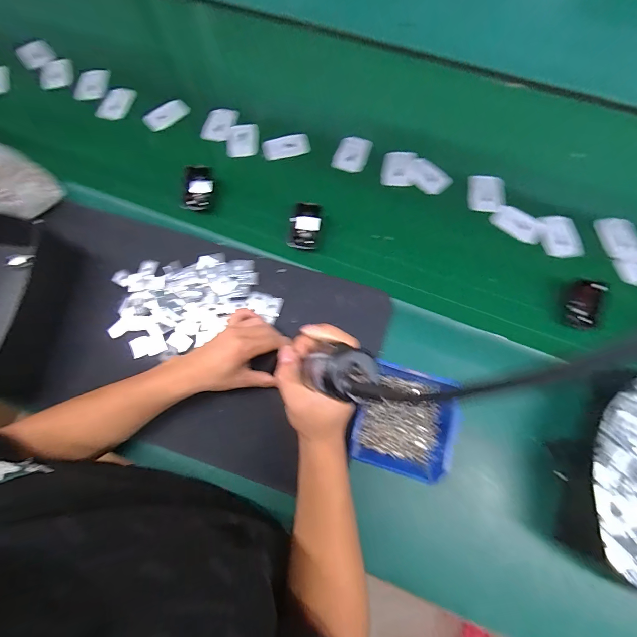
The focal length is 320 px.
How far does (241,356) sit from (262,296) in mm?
117

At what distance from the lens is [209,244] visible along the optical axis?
50.9 cm

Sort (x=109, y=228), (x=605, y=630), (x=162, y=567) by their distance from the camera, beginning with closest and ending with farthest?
(x=162, y=567) → (x=605, y=630) → (x=109, y=228)

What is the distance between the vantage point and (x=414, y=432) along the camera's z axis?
40.3cm

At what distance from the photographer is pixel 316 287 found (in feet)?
1.604

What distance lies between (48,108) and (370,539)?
0.946 metres

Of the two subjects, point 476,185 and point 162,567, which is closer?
point 162,567

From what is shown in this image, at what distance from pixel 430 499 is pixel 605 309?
35.9cm

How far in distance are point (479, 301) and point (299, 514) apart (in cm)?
38.2

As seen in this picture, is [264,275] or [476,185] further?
[476,185]

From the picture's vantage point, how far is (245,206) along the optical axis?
0.554 meters

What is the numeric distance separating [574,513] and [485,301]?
28.6 centimetres

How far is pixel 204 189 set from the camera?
21.33 inches

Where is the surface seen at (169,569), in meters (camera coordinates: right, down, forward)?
(-0.095, 0.160, 0.205)

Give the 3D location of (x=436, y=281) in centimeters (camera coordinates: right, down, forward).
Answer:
(18.2, -5.7, 49.9)

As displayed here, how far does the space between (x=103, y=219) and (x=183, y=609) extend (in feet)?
1.742

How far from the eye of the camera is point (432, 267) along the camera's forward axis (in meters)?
0.507

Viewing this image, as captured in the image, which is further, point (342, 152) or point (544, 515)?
point (342, 152)

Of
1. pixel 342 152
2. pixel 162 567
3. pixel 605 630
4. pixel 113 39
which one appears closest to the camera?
pixel 162 567

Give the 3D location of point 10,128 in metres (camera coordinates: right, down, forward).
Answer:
(-0.592, -0.367, 0.622)

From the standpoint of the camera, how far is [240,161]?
0.575 meters

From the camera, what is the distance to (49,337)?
17.42 inches

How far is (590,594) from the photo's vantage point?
370 mm
